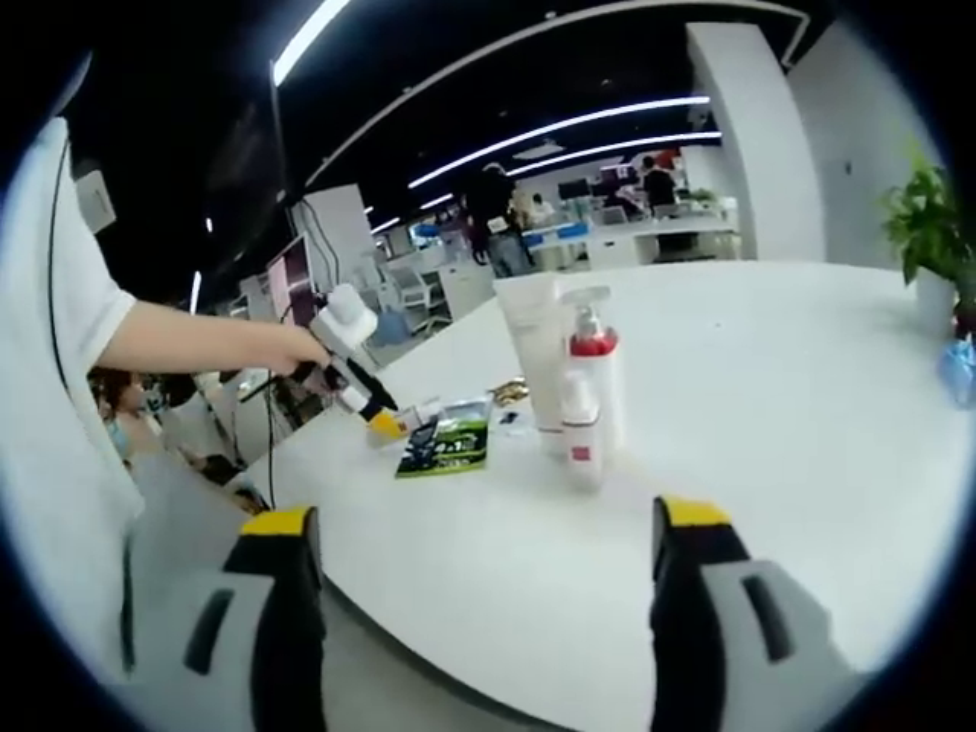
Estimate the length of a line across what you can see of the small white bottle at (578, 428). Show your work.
Actual span ≈ 2.9 cm
Edge pixels: (563, 430), (600, 427)
Span in pixels = √((600 − 563)² + (430 − 427)²) = 37 px
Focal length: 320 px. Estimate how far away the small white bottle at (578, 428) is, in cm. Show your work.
Distance = focal length × actual span / span in pixels = 320 × 2.9 / 37 = 25.1 cm
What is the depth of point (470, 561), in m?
0.23
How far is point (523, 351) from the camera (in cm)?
29.0
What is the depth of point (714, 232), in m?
1.71
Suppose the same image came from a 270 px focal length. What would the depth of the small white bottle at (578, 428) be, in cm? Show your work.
Distance = focal length × actual span / span in pixels = 270 × 2.9 / 37 = 21.2 cm
